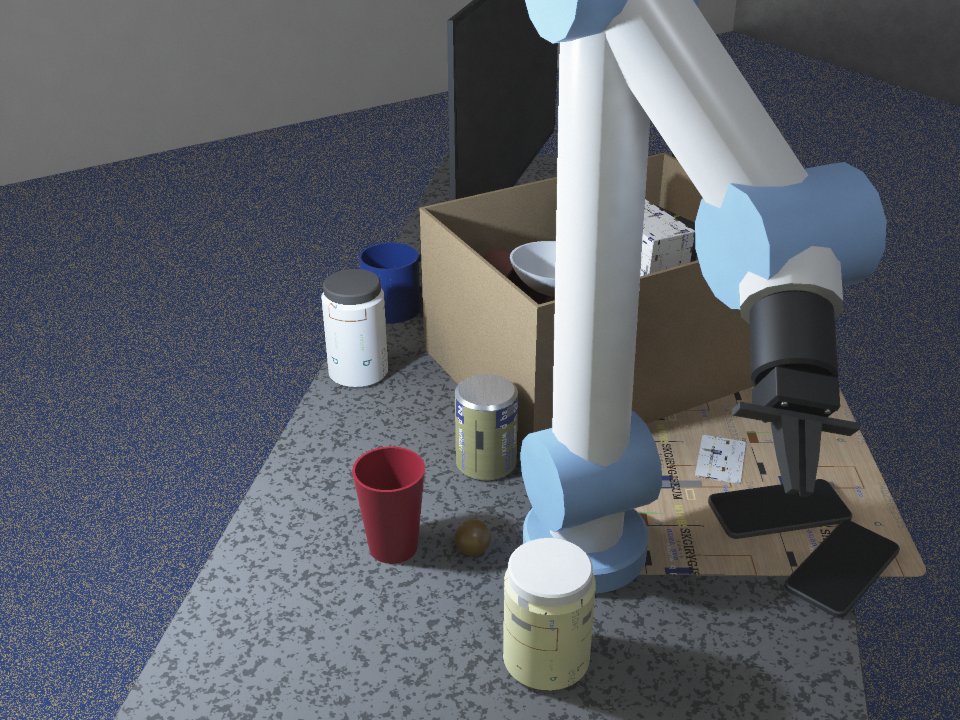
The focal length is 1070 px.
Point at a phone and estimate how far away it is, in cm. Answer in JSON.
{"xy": [777, 510], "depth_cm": 121.9}
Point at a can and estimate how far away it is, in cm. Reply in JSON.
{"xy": [486, 426], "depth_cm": 123.0}
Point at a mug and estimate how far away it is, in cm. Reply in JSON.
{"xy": [395, 280], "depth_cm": 155.0}
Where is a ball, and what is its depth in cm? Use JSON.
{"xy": [472, 537], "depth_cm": 114.6}
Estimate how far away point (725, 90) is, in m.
0.830
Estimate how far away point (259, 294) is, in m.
2.938
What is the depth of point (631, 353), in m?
1.016
